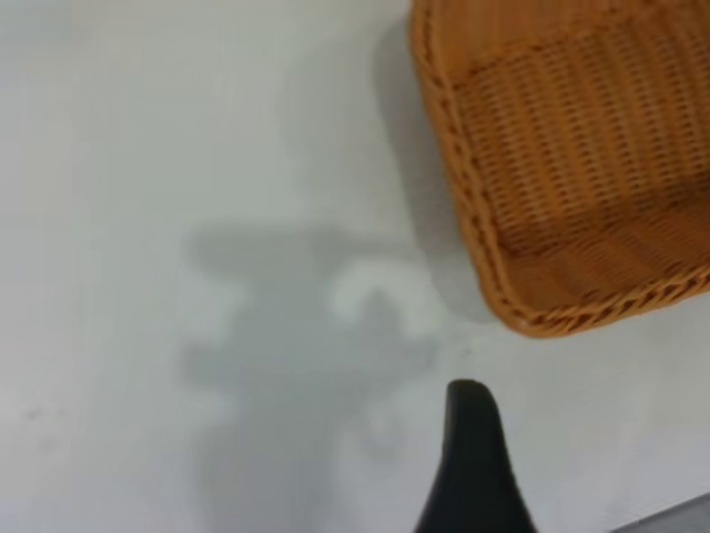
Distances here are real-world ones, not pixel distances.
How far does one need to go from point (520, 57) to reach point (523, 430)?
0.245 metres

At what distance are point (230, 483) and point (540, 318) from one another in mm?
226

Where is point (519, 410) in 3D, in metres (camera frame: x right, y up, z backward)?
(0.105, -0.091, -0.458)

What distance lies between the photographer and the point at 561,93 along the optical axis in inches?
17.45

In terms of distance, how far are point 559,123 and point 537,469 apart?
0.229 m

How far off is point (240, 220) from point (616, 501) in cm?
31.5

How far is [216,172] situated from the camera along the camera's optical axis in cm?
43.7

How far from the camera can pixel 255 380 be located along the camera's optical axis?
0.441 m

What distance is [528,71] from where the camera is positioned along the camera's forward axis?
0.440 meters

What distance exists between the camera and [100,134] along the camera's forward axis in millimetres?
429

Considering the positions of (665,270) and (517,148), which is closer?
(665,270)

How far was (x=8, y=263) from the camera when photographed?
16.72 inches

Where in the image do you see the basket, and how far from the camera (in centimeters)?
[578, 168], 44.5 centimeters

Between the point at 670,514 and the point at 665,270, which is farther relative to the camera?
the point at 670,514

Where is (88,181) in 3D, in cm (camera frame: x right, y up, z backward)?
(-17.2, 5.8, -42.9)

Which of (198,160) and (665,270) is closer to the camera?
(665,270)

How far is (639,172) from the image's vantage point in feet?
1.468

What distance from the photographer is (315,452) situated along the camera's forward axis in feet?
1.460
